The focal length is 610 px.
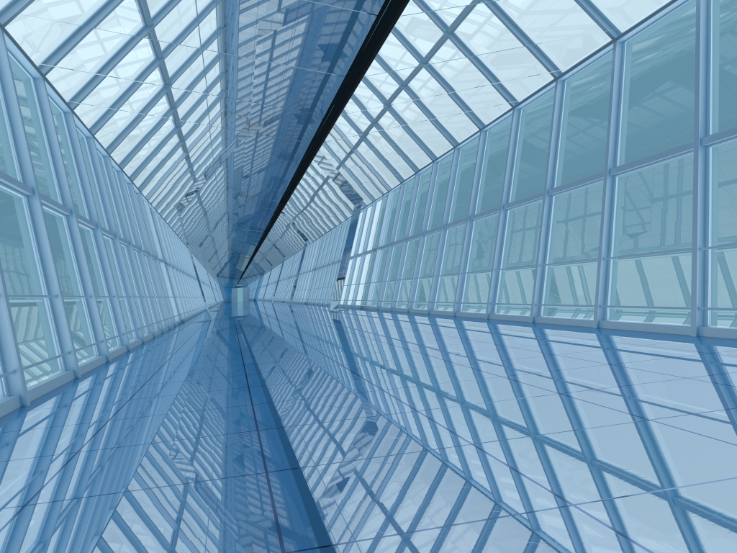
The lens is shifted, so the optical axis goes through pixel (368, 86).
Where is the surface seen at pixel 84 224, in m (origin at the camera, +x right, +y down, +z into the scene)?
(-4.97, 2.41, 10.68)

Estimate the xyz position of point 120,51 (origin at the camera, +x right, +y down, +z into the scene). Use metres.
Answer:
(-3.49, -0.49, 8.58)

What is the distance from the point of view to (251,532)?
6.91 feet

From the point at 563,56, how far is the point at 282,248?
3858 centimetres

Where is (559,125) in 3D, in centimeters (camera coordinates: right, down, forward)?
(372, 76, 1185)

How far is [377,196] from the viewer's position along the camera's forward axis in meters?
25.5

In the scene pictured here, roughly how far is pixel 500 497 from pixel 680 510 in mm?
609

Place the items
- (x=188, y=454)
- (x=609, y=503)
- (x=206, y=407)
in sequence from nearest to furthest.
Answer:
(x=609, y=503) → (x=188, y=454) → (x=206, y=407)

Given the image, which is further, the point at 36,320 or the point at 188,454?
the point at 36,320

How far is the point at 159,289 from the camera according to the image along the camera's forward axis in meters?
18.5

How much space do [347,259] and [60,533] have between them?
23.1 metres

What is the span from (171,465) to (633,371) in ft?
11.6

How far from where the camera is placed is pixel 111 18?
7535 mm

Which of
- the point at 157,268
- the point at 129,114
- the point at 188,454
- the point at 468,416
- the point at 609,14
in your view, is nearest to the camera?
the point at 188,454

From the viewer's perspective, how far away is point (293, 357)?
7711 mm

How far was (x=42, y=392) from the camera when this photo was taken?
233 inches

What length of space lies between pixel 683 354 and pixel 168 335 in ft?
41.2

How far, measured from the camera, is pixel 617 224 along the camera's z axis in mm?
38913

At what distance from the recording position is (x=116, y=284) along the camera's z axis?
792 inches

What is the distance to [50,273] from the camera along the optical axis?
7457mm

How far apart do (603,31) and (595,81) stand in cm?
3745

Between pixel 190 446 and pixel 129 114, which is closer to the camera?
pixel 190 446

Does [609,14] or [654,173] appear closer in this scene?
[609,14]
